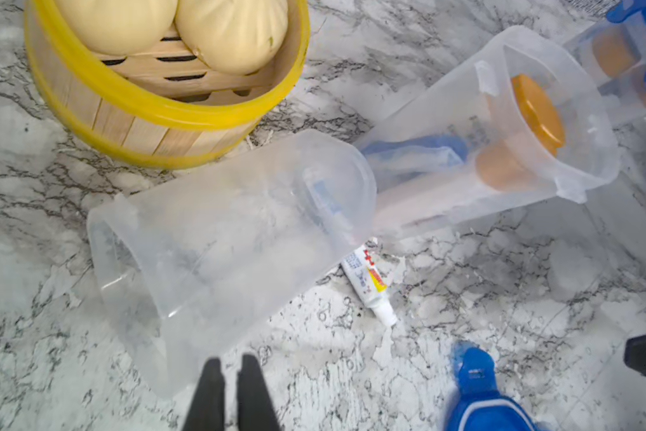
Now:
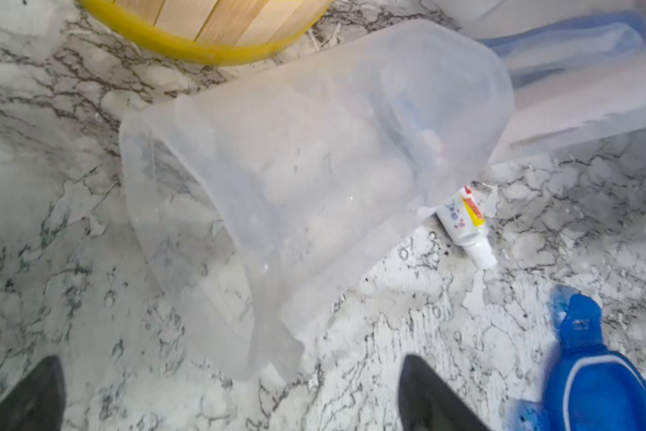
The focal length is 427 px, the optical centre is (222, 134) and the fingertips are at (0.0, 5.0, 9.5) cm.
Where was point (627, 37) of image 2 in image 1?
[451, 156]
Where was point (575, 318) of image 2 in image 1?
[471, 368]
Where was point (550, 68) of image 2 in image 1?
[416, 171]
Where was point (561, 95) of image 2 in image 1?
[424, 192]
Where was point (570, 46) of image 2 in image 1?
[423, 158]
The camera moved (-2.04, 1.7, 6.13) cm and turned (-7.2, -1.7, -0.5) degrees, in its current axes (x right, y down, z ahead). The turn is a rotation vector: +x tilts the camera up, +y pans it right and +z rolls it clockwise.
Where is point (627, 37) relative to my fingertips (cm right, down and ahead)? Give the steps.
In image 1: (451, 156)
Lens distortion: small
Without the rotation = (451, 156) rotated by (7.2, 1.7, 0.5) degrees = (468, 104)
Shift in x = 468 - 627 = -159 px
Pixels from centre = 468 - 222 = 246 px
Depth = (focal length · move right - pixels from centre · move ahead) / shift = (427 · (-2.04) - 246 · 6.13) / (-159) = (-871.08 - 1507.98) / (-159) = -2379.06 / (-159) = 15.0 cm
Right of the camera ≈ 14.3 cm
Down from the camera ≈ -3.2 cm
From the fingertips = (right, down, depth) - fingertips = (14.3, -3.2, 15.0) - (0.0, 5.0, 9.5) = (14.3, -8.2, 5.5) cm
Between the fingers? no
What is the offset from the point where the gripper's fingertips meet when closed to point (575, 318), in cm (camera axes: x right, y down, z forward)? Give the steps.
In image 1: (471, 368)
Lens distortion: small
Without the rotation = (471, 368) rotated by (7.2, 1.7, 0.5) degrees = (471, 308)
Shift in x = 471 - 575 = -104 px
Pixels from centre = 471 - 222 = 249 px
Depth = (focal length · move right - pixels from centre · move ahead) / shift = (427 · (-2.04) - 249 · 6.13) / (-104) = (-871.08 - 1526.37) / (-104) = -2397.45 / (-104) = 23.1 cm
Right of the camera ≈ 19.2 cm
Down from the camera ≈ 9.3 cm
From the fingertips = (right, down, depth) - fingertips = (19.2, 9.3, 23.1) - (0.0, 5.0, 9.5) = (19.2, 4.3, 13.6) cm
Between the fingers? no
